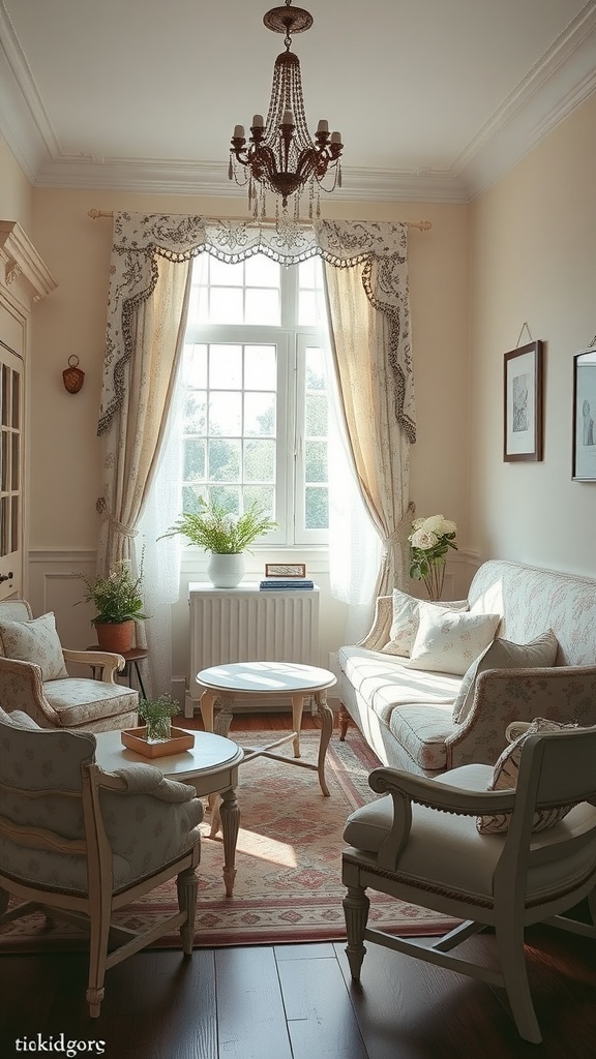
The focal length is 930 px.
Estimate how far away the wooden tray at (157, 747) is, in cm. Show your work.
Endpoints: (121, 742), (194, 743)
Real size ≈ 25.4 cm
Size in pixels = √((194 - 121)² + (743 - 742)²) = 73 px
Distance from the camera = focal length · real size / size in pixels = 930 · 25.4 / 73 = 323.6 cm
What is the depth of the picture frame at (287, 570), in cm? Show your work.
Endpoints: (264, 571), (306, 571)
Real size ≈ 25.9 cm
Size in pixels = 306 - 264 = 42 px
Distance from the camera = focal length · real size / size in pixels = 930 · 25.9 / 42 = 573.5 cm
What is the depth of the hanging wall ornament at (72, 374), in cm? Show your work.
Endpoints: (73, 354), (73, 395)
Real size ≈ 24.9 cm
Size in pixels = 395 - 354 = 41 px
Distance from the camera = focal length · real size / size in pixels = 930 · 24.9 / 41 = 564.8 cm
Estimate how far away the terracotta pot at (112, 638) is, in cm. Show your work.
Endpoints: (96, 634), (134, 634)
Real size ≈ 21.8 cm
Size in pixels = 134 - 96 = 38 px
Distance from the camera = focal length · real size / size in pixels = 930 · 21.8 / 38 = 533.5 cm
